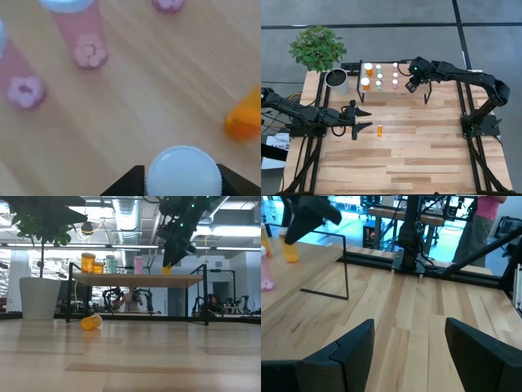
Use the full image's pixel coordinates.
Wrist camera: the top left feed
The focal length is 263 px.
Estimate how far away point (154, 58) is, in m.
0.17
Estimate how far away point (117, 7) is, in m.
0.17
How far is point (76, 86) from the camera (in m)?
0.16
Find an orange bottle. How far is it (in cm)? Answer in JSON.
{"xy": [182, 184], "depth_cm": 8.9}
